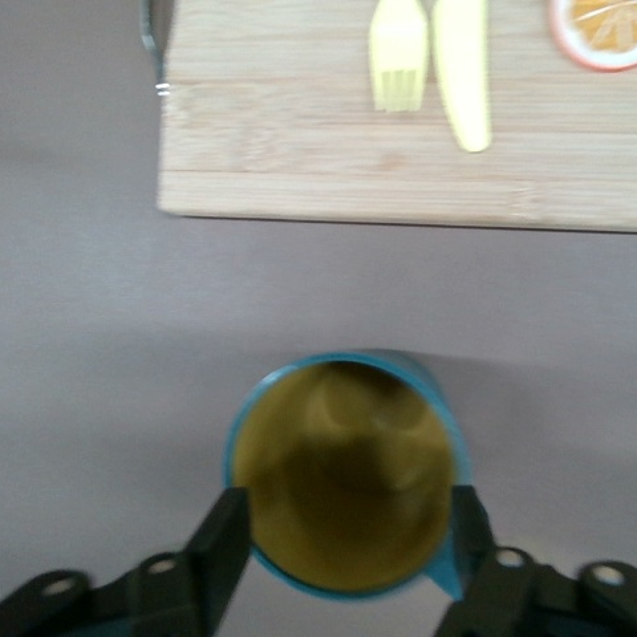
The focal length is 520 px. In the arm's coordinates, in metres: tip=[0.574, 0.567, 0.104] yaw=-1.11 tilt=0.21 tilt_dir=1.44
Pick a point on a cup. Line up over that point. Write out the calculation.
Cup: pixel (348, 454)
Going straight down, the gripper lands at: (388, 444)
Error right in the image ≈ -0.019 m
Error up in the image ≈ -0.005 m
Image right, in the arm's axes = (cos(yaw), sin(yaw)) = (cos(-1.11), sin(-1.11)) = (0.445, -0.896)
Image up, in the arm's axes = (-sin(yaw), cos(yaw)) = (0.896, 0.445)
Move = error right × image right + error up × image up = -0.019 × (0.445, -0.896) + (-0.005) × (0.896, 0.445) = (-0.013, 0.015) m
Goal = tip + move = (0.574, 0.567) + (-0.013, 0.015) = (0.561, 0.582) m
Length of the move = √((-0.013)² + 0.015²) = 0.01985 m
Already lined up (within 0.02 m)? 0.01985 < 0.02, so yes
